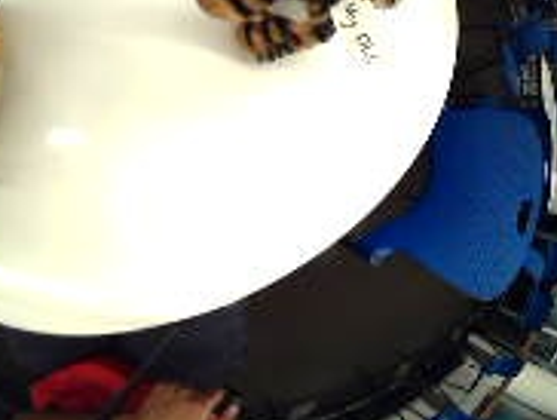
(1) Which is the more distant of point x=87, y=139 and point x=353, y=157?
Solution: point x=353, y=157
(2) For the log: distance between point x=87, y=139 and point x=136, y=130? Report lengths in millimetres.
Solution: 32
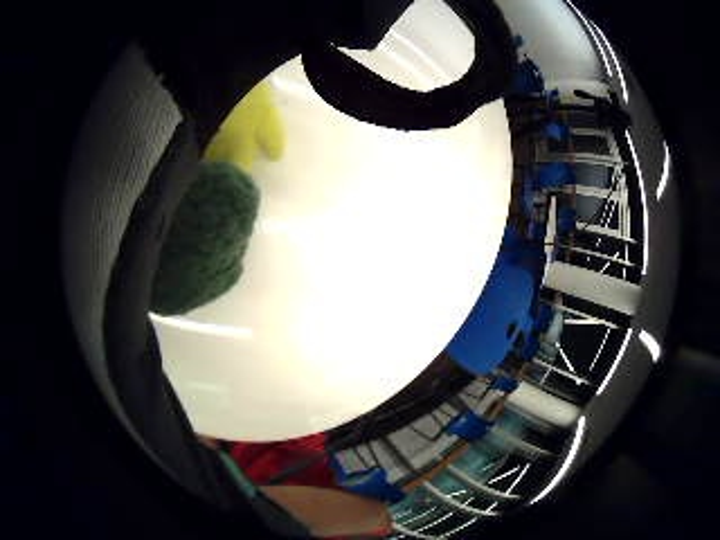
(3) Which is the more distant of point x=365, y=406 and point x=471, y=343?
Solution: point x=471, y=343
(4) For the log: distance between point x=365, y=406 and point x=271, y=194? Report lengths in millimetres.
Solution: 334
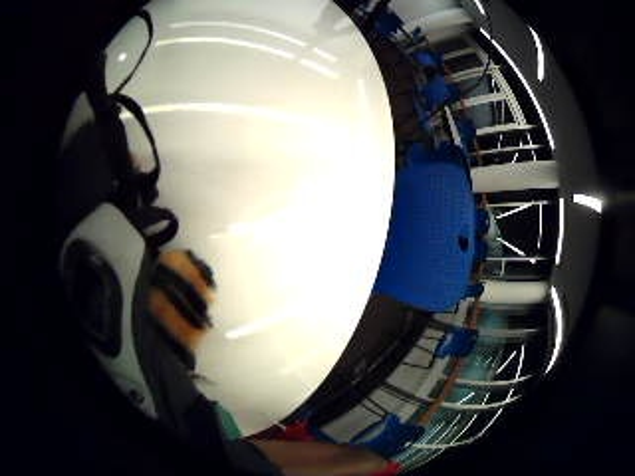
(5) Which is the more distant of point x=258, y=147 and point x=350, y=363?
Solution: point x=350, y=363
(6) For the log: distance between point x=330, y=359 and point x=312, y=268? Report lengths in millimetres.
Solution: 96
